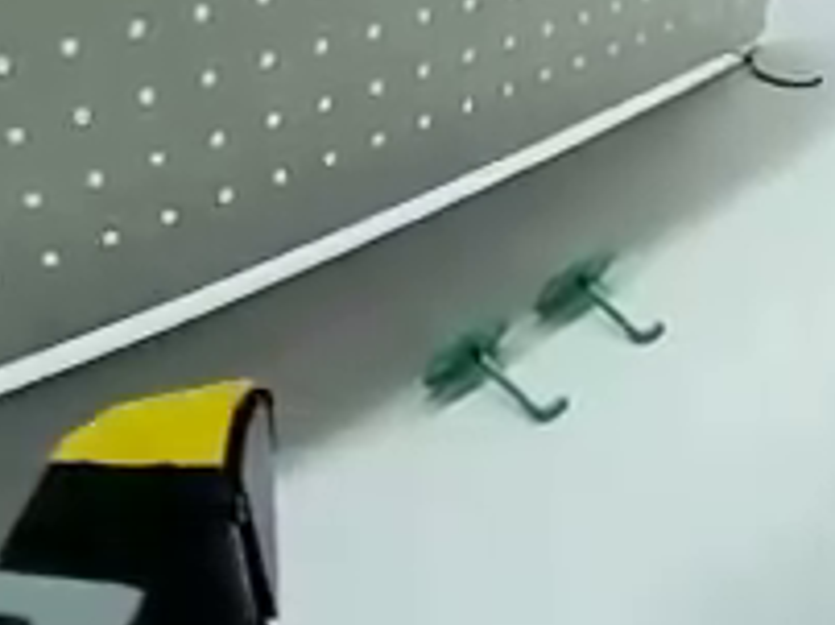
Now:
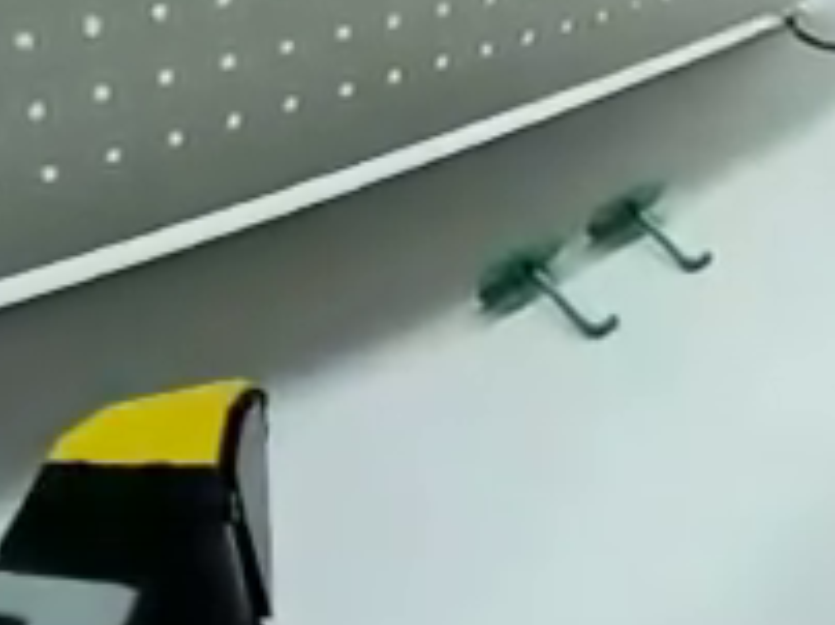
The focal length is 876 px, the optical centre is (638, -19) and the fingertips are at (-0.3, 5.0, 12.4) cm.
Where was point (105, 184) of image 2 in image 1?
[46, 286]
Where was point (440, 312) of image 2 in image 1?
[386, 402]
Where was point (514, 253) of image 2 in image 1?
[462, 335]
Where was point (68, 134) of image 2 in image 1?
[8, 239]
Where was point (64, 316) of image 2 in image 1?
[16, 417]
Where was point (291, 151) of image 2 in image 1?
[230, 240]
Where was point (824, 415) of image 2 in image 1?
[787, 482]
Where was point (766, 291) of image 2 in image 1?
[729, 348]
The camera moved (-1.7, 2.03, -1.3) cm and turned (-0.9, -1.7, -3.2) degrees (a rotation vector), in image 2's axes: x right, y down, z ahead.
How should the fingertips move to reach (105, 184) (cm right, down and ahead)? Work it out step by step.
In image 1: (46, 286)
Lens distortion: too large to triangulate
Estimated depth ≈ 27.3 cm
Right of the camera ≈ -19.6 cm
Down from the camera ≈ 7.4 cm
Offset = (right, down, depth) - fingertips = (-19.6, 7.4, 27.3) - (-0.3, 5.0, 12.4) = (-19.3, 2.4, 14.9) cm
Would closing now pinch that exact spot? no
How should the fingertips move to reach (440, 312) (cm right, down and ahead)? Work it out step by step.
In image 1: (386, 402)
Lens distortion: too large to triangulate
Estimated depth ≈ 30.5 cm
Right of the camera ≈ -7.4 cm
Down from the camera ≈ 12.3 cm
Offset = (right, down, depth) - fingertips = (-7.4, 12.3, 30.5) - (-0.3, 5.0, 12.4) = (-7.1, 7.3, 18.1) cm
Would closing now pinch that exact spot? no
